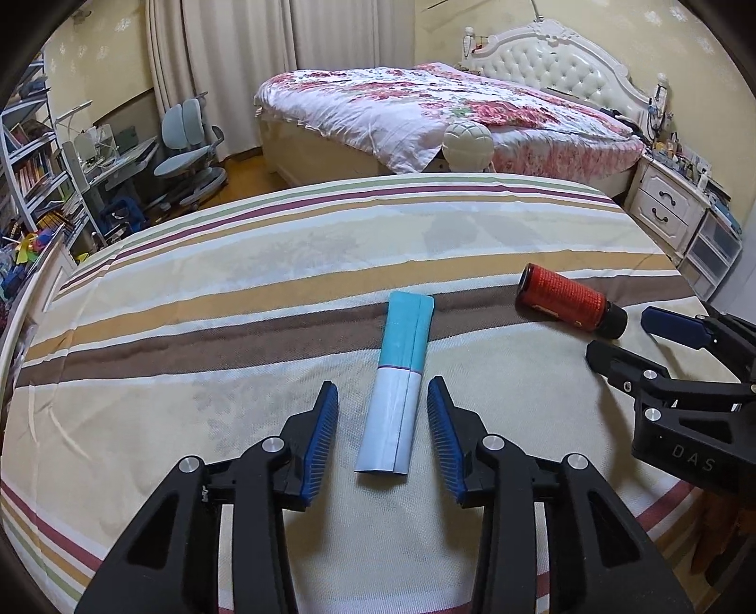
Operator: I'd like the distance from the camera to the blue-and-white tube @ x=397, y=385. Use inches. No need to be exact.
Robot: Estimated at 5 inches.
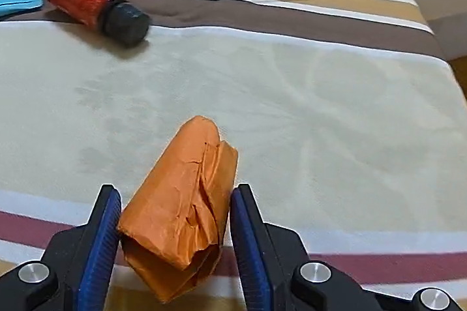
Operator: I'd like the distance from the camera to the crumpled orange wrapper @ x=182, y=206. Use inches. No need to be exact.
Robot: Estimated at 4 inches.
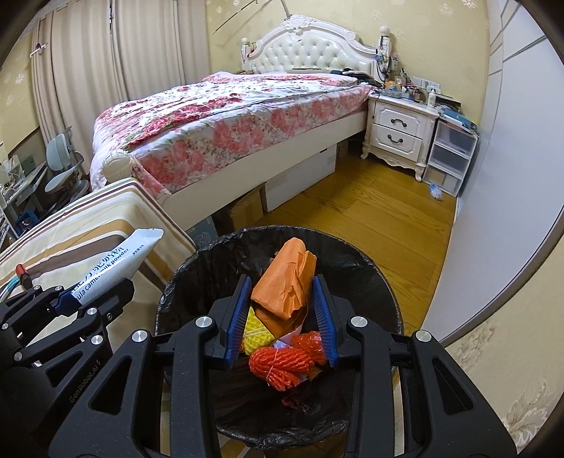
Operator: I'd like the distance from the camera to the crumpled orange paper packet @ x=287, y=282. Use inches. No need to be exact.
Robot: Estimated at 4 inches.
